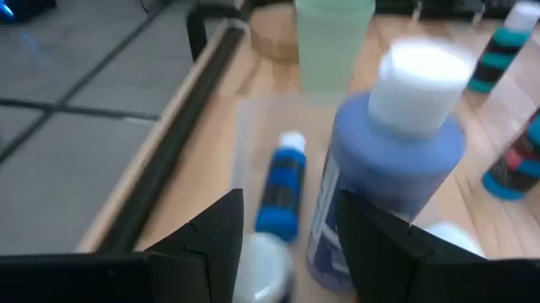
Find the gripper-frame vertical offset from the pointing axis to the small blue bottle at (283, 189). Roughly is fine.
down 0.04 metres
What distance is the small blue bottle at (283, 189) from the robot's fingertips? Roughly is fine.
around 0.10 metres
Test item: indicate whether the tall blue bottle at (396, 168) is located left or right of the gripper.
right
